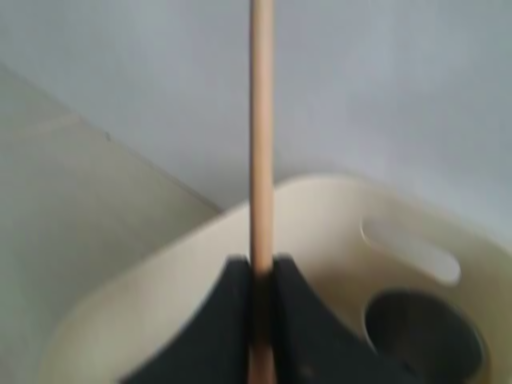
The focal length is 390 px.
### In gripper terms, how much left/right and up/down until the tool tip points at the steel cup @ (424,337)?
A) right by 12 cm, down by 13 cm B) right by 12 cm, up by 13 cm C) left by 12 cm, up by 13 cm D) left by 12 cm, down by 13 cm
A

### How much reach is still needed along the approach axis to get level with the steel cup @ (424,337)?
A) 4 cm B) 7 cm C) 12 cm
C

